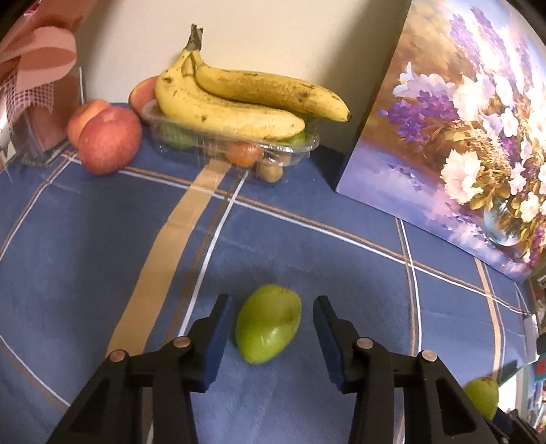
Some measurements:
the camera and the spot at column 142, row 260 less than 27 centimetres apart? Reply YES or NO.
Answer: YES
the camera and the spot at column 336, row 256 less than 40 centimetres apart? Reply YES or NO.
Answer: YES
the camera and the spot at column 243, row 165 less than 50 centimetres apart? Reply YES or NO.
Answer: YES
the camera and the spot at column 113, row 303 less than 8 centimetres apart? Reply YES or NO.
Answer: NO
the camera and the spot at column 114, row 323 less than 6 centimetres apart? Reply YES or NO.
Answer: NO
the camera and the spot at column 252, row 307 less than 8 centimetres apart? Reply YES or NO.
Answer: NO
